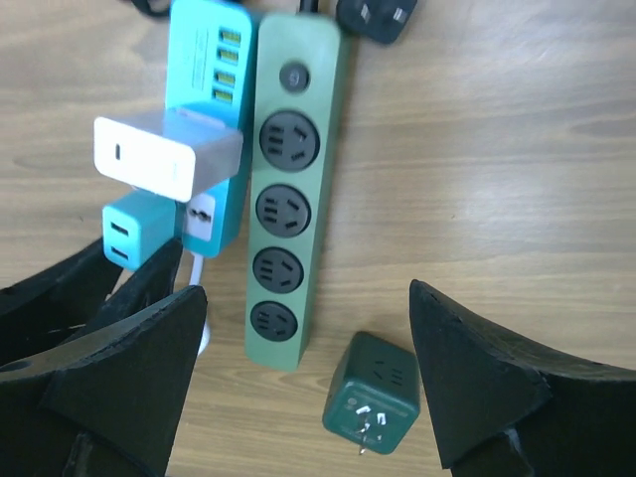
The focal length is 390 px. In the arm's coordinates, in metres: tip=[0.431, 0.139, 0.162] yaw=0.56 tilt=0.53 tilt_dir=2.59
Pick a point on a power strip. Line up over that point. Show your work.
Power strip: at (303, 47)
Where the gripper would land: (361, 195)
Error right in the picture ≈ -0.026 m
Error up in the picture ≈ 0.090 m
Picture right, in the arm's axes = (cos(yaw), sin(yaw)) = (cos(0.56), sin(0.56)) = (0.847, 0.531)
Picture up, in the arm's axes = (-sin(yaw), cos(yaw)) = (-0.531, 0.847)
Move = error right * picture right + error up * picture up = -0.026 * (0.847, 0.531) + 0.090 * (-0.531, 0.847) = (-0.070, 0.062) m
Target = tip + move = (0.431, 0.139) + (-0.070, 0.062) = (0.361, 0.201) m
Distance to move = sqrt((-0.070)^2 + 0.062^2) = 0.094 m
Lined up before the move (within 0.02 m)? 0.094 >= 0.02, so no
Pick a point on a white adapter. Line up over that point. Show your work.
White adapter: at (175, 153)
Where the gripper would land: (361, 195)
Error right in the picture ≈ -0.076 m
Error up in the picture ≈ 0.043 m
Picture right, in the arm's axes = (cos(yaw), sin(yaw)) = (cos(0.56), sin(0.56)) = (0.847, 0.531)
Picture up, in the arm's axes = (-sin(yaw), cos(yaw)) = (-0.531, 0.847)
Move = error right * picture right + error up * picture up = -0.076 * (0.847, 0.531) + 0.043 * (-0.531, 0.847) = (-0.087, -0.004) m
Target = tip + move = (0.431, 0.139) + (-0.087, -0.004) = (0.344, 0.135) m
Distance to move = sqrt((-0.087)^2 + (-0.004)^2) = 0.087 m
Lined up before the move (within 0.02 m)? 0.087 >= 0.02, so no
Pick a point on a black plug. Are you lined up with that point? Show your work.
Black plug: at (379, 20)
Where the gripper would land: (361, 195)
Error right in the picture ≈ 0.012 m
Error up in the picture ≈ 0.101 m
Picture right, in the arm's axes = (cos(yaw), sin(yaw)) = (cos(0.56), sin(0.56)) = (0.847, 0.531)
Picture up, in the arm's axes = (-sin(yaw), cos(yaw)) = (-0.531, 0.847)
Move = error right * picture right + error up * picture up = 0.012 * (0.847, 0.531) + 0.101 * (-0.531, 0.847) = (-0.043, 0.092) m
Target = tip + move = (0.431, 0.139) + (-0.043, 0.092) = (0.388, 0.231) m
Distance to move = sqrt((-0.043)^2 + 0.092^2) = 0.102 m
Lined up (within 0.02 m)? 0.102 >= 0.02, so no
